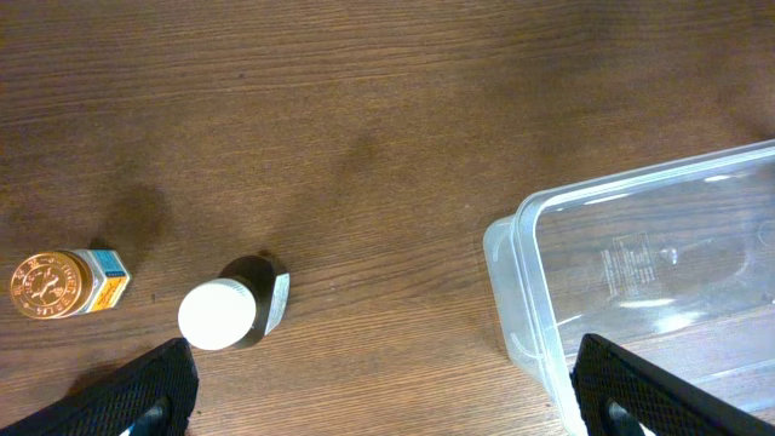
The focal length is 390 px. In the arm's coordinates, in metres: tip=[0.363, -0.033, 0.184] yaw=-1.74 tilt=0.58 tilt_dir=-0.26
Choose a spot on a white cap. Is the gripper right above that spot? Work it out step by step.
White cap: pixel (216, 314)
Where the gripper would land: (369, 297)
Offset right in the image ≈ -0.070 m
Offset up in the image ≈ 0.000 m
Image right, in the arm's axes = (cos(yaw), sin(yaw)) = (cos(-1.74), sin(-1.74)) = (-0.168, -0.986)
Image up, in the arm's axes = (-sin(yaw), cos(yaw)) = (0.986, -0.168)
Move = offset right × image right + offset up × image up = -0.070 × (-0.168, -0.986) + 0.000 × (0.986, -0.168) = (0.012, 0.069) m
Target = tip + move = (0.363, -0.033) + (0.012, 0.069) = (0.375, 0.036) m
Distance to move = √(0.012² + 0.069²) = 0.070 m
Lined up (within 0.02 m)? 0.070 ≥ 0.02, so no
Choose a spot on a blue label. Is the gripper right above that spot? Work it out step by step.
Blue label: pixel (103, 254)
Where the gripper would land: (369, 297)
Offset right in the image ≈ -0.176 m
Offset up in the image ≈ 0.028 m
Image right, in the arm's axes = (cos(yaw), sin(yaw)) = (cos(-1.74), sin(-1.74)) = (-0.168, -0.986)
Image up, in the arm's axes = (-sin(yaw), cos(yaw)) = (0.986, -0.168)
Move = offset right × image right + offset up × image up = -0.176 × (-0.168, -0.986) + 0.028 × (0.986, -0.168) = (0.057, 0.169) m
Target = tip + move = (0.363, -0.033) + (0.057, 0.169) = (0.420, 0.136) m
Distance to move = √(0.057² + 0.169²) = 0.178 m
Lined up (within 0.02 m)? 0.178 ≥ 0.02, so no
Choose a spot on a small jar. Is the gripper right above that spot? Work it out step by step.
Small jar: pixel (70, 282)
Where the gripper would land: (369, 297)
Offset right in the image ≈ -0.173 m
Offset up in the image ≈ 0.010 m
Image right, in the arm's axes = (cos(yaw), sin(yaw)) = (cos(-1.74), sin(-1.74)) = (-0.168, -0.986)
Image up, in the arm's axes = (-sin(yaw), cos(yaw)) = (0.986, -0.168)
Move = offset right × image right + offset up × image up = -0.173 × (-0.168, -0.986) + 0.010 × (0.986, -0.168) = (0.039, 0.169) m
Target = tip + move = (0.363, -0.033) + (0.039, 0.169) = (0.402, 0.136) m
Distance to move = √(0.039² + 0.169²) = 0.173 m
Lined up (within 0.02 m)? 0.173 ≥ 0.02, so no
